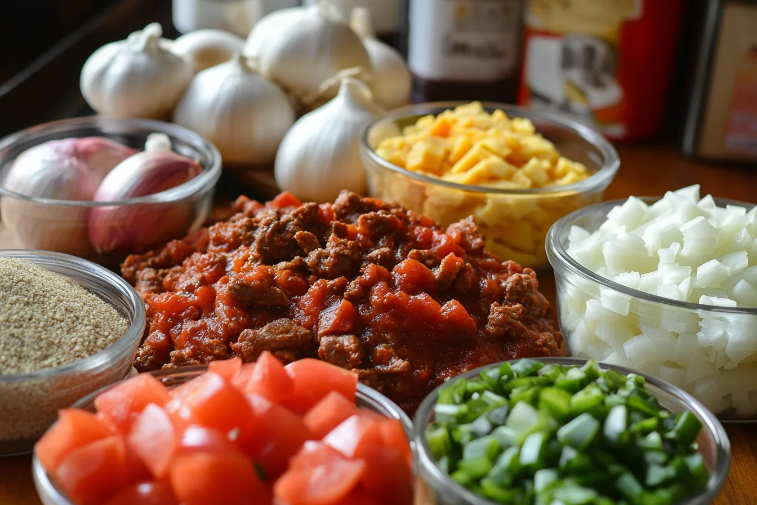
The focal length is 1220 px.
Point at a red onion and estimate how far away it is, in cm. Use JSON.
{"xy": [142, 215], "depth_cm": 56.1}
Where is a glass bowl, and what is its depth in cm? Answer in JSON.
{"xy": [494, 206], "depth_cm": 56.4}
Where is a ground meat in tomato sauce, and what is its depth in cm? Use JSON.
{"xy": [340, 295], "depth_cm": 49.0}
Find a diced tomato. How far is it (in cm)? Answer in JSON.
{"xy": [211, 404], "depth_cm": 40.4}
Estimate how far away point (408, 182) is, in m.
0.577
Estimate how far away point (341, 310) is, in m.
0.480
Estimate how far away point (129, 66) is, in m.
0.645
